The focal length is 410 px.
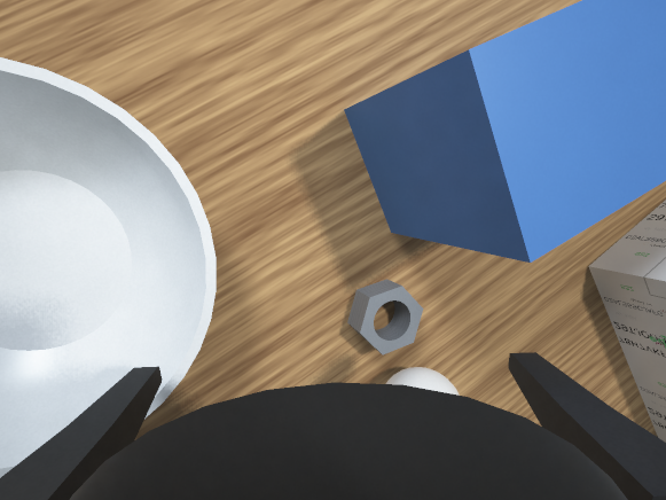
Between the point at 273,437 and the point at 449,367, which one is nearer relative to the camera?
the point at 273,437

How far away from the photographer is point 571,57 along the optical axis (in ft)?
0.338

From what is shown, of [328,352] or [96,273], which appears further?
[328,352]

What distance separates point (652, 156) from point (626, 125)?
0.014 m

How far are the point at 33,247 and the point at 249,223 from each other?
70mm

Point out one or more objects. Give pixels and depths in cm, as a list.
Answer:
- nut (399, 321): 17.9 cm
- bowl (63, 259): 13.3 cm
- block (537, 125): 10.2 cm

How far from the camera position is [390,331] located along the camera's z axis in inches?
7.01

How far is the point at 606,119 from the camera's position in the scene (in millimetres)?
110

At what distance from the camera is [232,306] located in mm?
159

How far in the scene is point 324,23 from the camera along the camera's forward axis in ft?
0.512

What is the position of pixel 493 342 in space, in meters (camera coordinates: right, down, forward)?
(0.079, 0.046, 0.206)

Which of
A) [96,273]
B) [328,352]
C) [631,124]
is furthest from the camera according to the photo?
[328,352]

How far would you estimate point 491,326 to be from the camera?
0.205 meters

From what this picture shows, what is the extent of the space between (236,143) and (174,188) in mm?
39

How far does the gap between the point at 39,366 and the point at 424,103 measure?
0.146m

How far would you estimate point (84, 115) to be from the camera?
11.3cm

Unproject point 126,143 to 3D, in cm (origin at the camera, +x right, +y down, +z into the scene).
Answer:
(-6.0, -3.1, 11.8)

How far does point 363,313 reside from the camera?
16.5 centimetres
